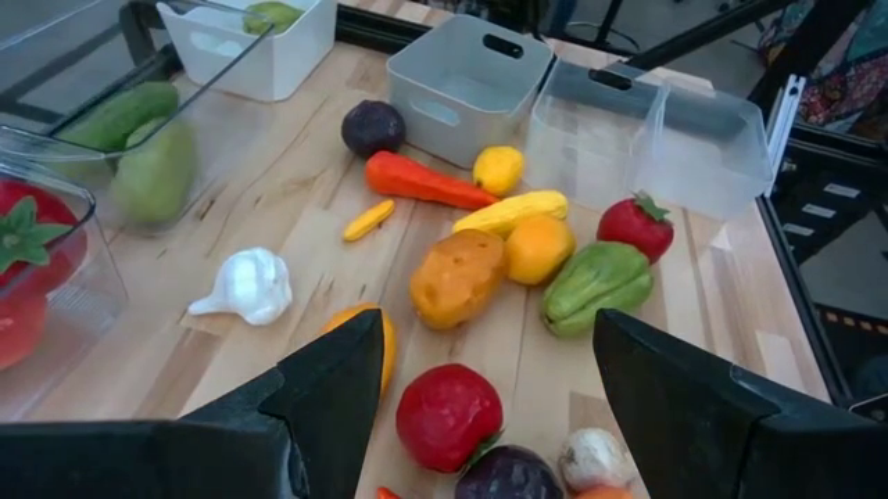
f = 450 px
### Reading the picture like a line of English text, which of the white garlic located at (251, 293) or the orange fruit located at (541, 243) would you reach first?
the white garlic

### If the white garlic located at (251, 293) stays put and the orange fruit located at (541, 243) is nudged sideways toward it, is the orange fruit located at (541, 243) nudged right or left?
left

